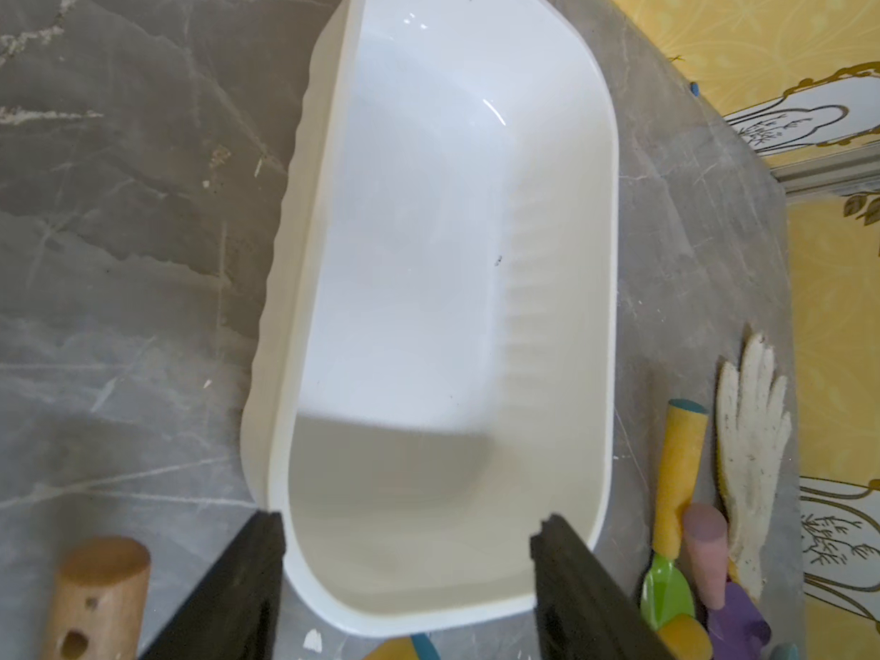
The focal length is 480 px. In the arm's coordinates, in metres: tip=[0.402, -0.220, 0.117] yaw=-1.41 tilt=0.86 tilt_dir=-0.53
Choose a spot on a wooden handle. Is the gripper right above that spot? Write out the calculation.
Wooden handle: at (103, 573)
Where the gripper would land: (224, 450)
Error right in the picture ≈ -0.043 m
Error up in the picture ≈ -0.019 m
Picture right, in the arm's axes = (cos(yaw), sin(yaw)) = (cos(-1.41), sin(-1.41)) = (0.160, -0.987)
Picture up, in the arm's axes = (-sin(yaw), cos(yaw)) = (0.987, 0.160)
Move = error right · picture right + error up · picture up = -0.043 · (0.160, -0.987) + (-0.019) · (0.987, 0.160) = (-0.026, 0.039) m
New position = tip + move = (0.402, -0.220) + (-0.026, 0.039) = (0.376, -0.181) m
Length of the move = √((-0.026)² + 0.039²) = 0.047 m
Lined up (within 0.02 m)? 0.047 ≥ 0.02, so no
